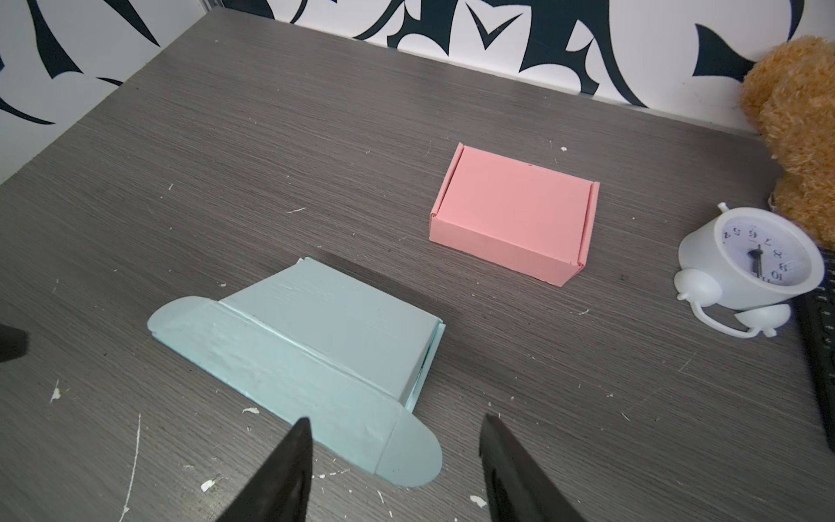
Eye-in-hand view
Query: In this image, is the closed pink box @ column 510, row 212 less than 0.1 m from the tips of the fingers?
Result: Nope.
